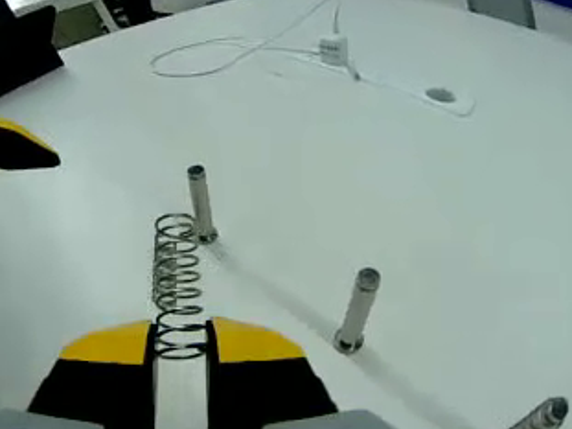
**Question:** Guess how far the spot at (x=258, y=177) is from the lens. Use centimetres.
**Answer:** Roughly 32.8 centimetres.

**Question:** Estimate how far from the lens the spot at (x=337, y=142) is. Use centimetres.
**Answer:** Maybe 37.0 centimetres.

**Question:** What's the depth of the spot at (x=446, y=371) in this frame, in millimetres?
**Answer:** The depth is 195 millimetres.

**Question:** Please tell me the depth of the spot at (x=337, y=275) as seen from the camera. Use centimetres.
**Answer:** The depth is 24.9 centimetres.

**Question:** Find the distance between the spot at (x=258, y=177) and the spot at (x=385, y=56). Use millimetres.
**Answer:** I get 356 millimetres.

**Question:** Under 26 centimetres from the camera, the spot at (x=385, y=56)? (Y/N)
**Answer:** N

